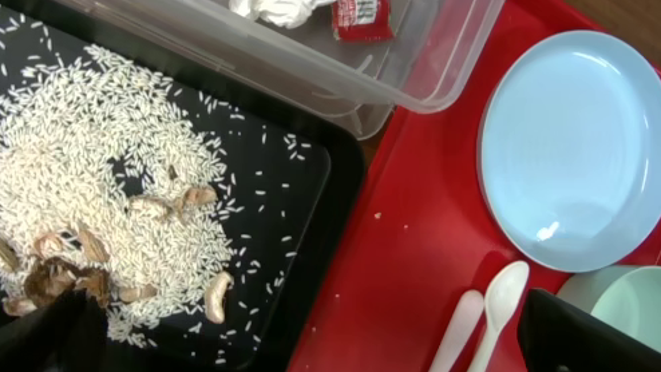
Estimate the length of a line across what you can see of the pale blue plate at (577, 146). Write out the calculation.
Actual size ~ 18.8 cm
Edge pixels: (578, 31), (578, 270)
Apparent size = 270 - 31 = 239 px
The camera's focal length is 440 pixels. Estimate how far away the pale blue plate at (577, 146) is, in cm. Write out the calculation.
Distance from the camera = focal length * actual size / apparent size = 440 * 18.8 / 239 = 34.6 cm
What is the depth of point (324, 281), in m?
0.283
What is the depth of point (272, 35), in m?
0.193
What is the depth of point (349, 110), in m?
0.303
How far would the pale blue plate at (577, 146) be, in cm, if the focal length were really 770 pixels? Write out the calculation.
Distance from the camera = focal length * actual size / apparent size = 770 * 18.8 / 239 = 60.6 cm
